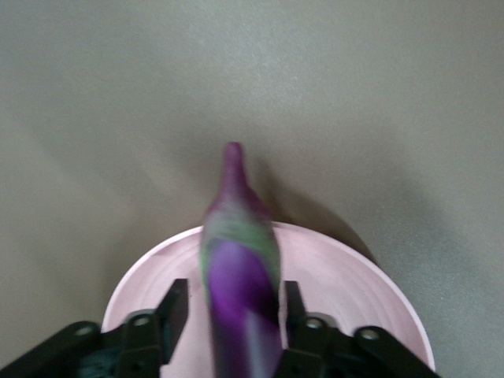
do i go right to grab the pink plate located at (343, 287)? yes
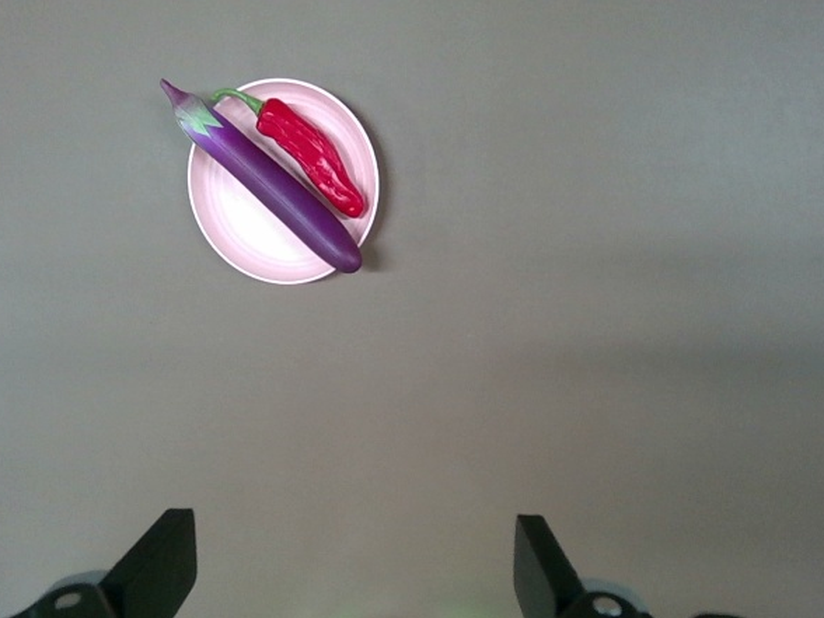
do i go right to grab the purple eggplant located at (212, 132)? no
